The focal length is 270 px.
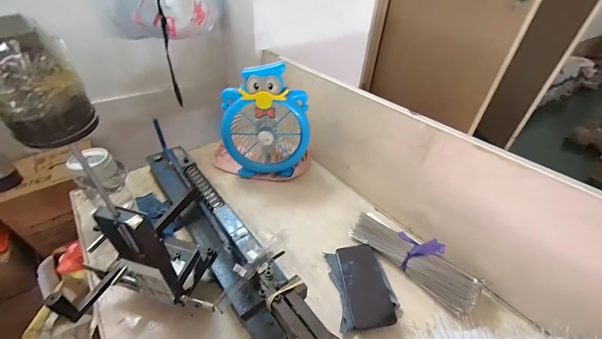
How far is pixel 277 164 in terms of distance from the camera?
0.795 m

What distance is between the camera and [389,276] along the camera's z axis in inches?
22.66

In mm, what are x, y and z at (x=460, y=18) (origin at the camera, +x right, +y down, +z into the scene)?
(661, -626, 1126)

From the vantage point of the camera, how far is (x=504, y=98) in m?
2.188

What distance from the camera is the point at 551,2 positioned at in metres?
1.773

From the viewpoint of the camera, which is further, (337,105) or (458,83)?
(458,83)

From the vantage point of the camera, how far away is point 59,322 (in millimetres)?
521

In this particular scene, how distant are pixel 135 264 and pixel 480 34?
1.336 metres

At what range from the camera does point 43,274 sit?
857 mm

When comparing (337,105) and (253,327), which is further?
(337,105)

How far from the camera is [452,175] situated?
0.522 meters

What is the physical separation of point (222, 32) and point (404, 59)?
946mm

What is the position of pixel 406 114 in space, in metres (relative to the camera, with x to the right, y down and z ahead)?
(0.213, -0.111, 0.547)

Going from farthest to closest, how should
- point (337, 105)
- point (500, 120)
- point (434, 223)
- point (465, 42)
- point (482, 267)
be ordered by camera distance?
1. point (500, 120)
2. point (465, 42)
3. point (337, 105)
4. point (434, 223)
5. point (482, 267)

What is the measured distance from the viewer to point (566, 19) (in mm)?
1730

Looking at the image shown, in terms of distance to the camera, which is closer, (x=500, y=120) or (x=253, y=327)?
(x=253, y=327)

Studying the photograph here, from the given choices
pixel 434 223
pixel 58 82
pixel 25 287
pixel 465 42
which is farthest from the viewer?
pixel 465 42

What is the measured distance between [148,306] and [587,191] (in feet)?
2.388

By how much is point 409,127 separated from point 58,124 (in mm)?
536

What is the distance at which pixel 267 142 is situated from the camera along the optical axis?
70.1 cm

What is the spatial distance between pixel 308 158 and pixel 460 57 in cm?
86.7

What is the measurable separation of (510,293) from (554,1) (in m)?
2.218

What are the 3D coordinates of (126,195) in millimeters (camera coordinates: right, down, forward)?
(-452, 66, 703)
